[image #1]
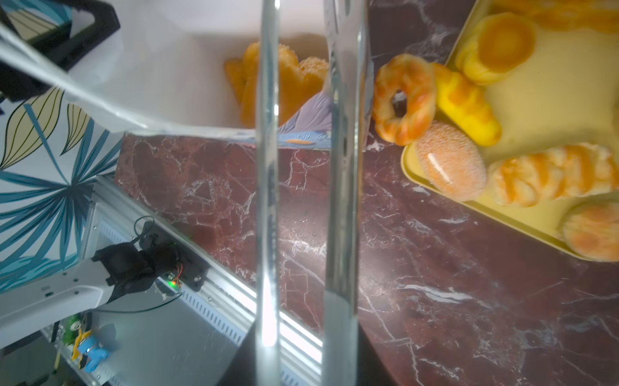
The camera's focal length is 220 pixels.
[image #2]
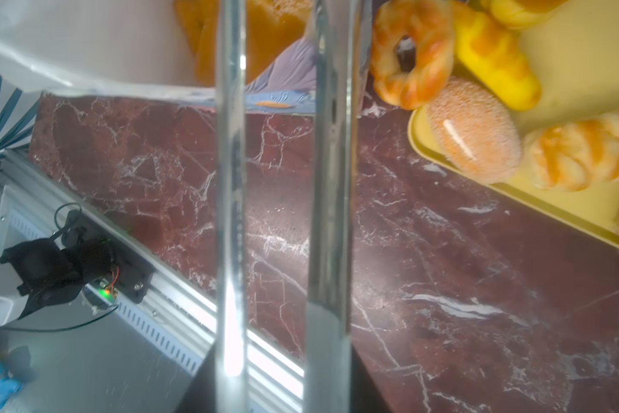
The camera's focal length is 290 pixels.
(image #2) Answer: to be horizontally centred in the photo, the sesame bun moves left.
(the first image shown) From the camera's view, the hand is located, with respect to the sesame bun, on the left.
